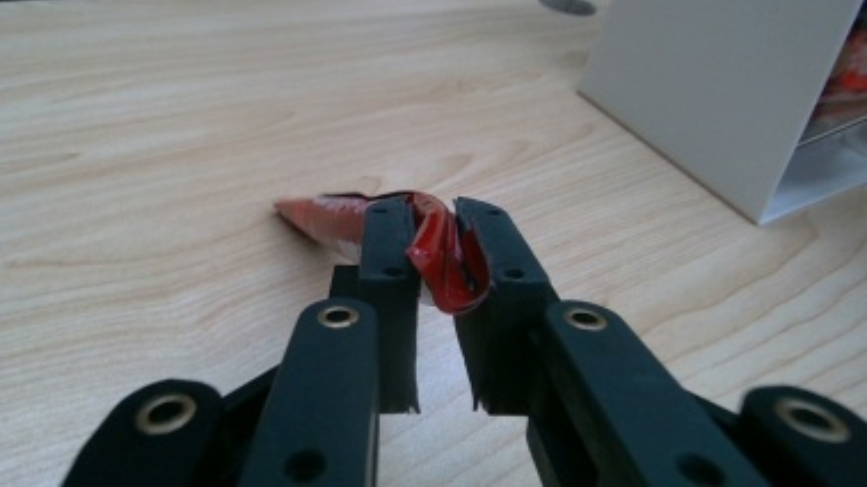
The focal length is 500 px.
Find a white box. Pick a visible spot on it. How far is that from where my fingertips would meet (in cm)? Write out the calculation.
Where the fingertips would meet: at (424, 245), depth ≈ 11.4 cm
White box: at (721, 65), depth ≈ 22.3 cm
Forward = object depth - fingertip depth = 22.3 - 11.4 = 10.9 cm
Right of the fingertips ≈ 14.4 cm
Down from the fingertips ≈ -7.4 cm
Straight-line distance = √(forward² + right² + down²) = √(10.9² + 14.4² + (-7.4)²) = 19.5 cm
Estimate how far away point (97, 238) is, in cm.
18.1
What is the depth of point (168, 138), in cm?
22.9
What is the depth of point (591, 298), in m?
0.18
